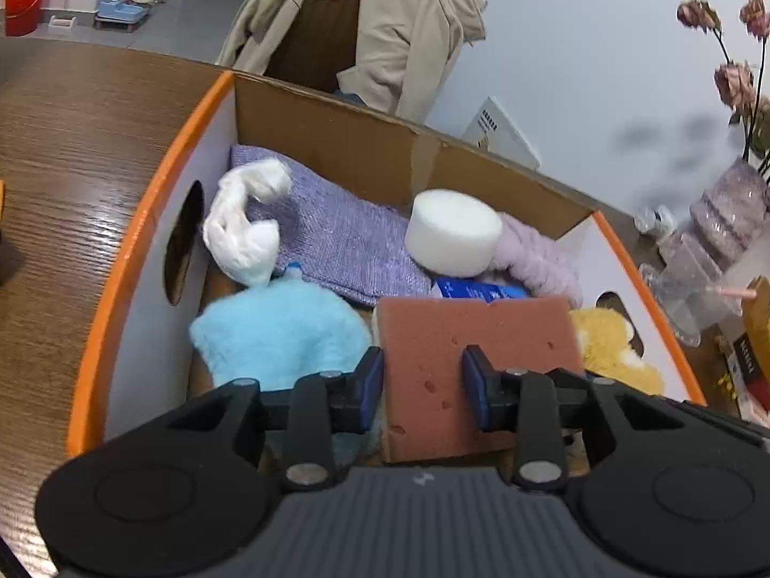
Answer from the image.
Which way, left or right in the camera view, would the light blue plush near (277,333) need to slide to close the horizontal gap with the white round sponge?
right
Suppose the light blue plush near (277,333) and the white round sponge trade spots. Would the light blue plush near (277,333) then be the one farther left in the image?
no
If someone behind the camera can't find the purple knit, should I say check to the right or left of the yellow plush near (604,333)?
left
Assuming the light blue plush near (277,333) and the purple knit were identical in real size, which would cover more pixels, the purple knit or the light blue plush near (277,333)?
the light blue plush
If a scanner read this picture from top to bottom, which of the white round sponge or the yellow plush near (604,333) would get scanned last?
the yellow plush
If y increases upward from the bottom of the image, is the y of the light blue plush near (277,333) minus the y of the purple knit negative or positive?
negative
